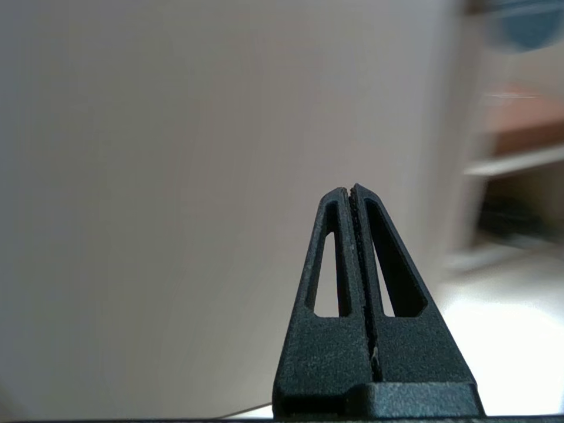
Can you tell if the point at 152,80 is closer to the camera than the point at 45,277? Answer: yes
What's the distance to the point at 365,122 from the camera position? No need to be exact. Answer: 59 centimetres
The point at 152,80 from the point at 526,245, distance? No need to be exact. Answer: 132 centimetres
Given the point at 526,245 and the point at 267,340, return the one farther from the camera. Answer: the point at 526,245
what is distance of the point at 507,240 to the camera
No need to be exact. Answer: 128 centimetres
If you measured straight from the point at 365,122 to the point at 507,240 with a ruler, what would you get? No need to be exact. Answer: 99 centimetres
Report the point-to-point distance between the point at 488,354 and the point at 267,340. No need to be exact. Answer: 67 centimetres
